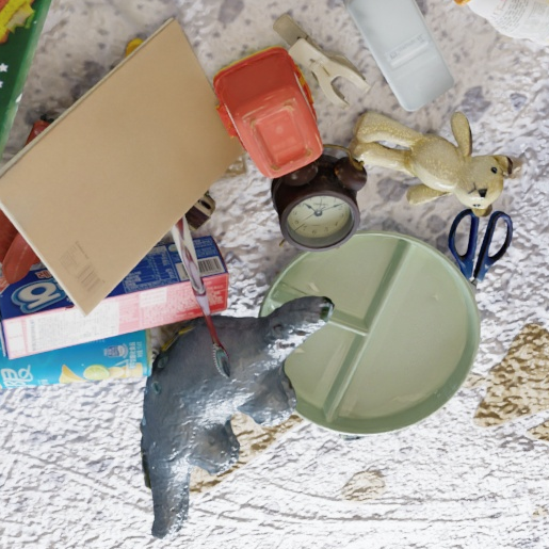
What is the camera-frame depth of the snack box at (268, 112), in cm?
83.9
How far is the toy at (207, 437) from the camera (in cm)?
96.6
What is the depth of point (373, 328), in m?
0.987
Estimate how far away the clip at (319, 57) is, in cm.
84.5
